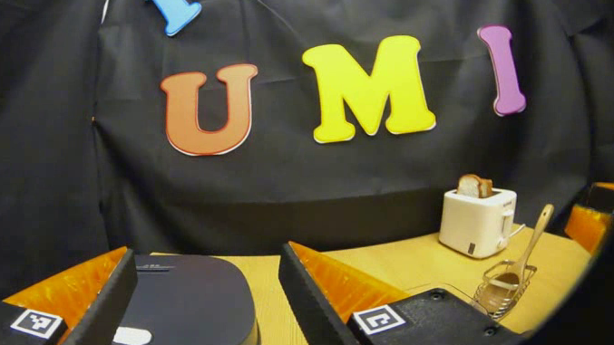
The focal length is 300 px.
(1) Let me know the depth of the spot at [336, 330].
A. 4.2 centimeters
B. 8.5 centimeters
Solution: B.
(2) Quick one: depth of the spot at [197, 240]?
A. 125.5 centimeters
B. 50.1 centimeters
C. 79.3 centimeters
D. 198.6 centimeters
Solution: C.
(3) Let me know the depth of the spot at [23, 309].
A. 2.3 centimeters
B. 5.1 centimeters
Solution: B.
